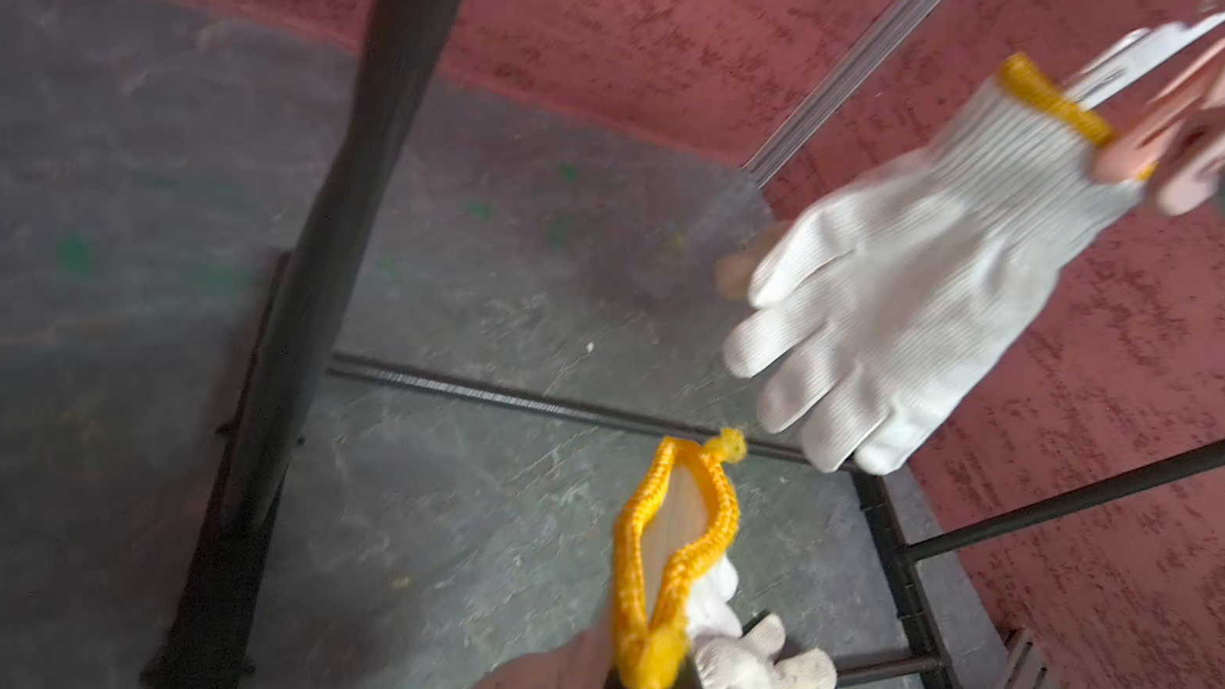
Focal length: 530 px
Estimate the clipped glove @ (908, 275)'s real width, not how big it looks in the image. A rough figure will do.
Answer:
Approx. 10 centimetres
